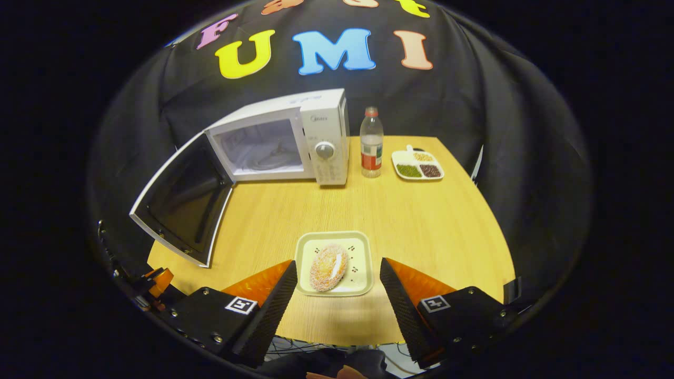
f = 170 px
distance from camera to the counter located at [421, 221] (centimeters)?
About 34.8 centimeters.
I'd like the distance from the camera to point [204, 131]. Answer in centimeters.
About 34.8 centimeters.
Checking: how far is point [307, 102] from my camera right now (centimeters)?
About 33.7 centimeters.
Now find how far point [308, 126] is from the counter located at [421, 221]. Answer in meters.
About 0.345 meters.
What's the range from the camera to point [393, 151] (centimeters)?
About 57.5 centimeters.
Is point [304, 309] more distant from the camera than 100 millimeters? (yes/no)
Yes.
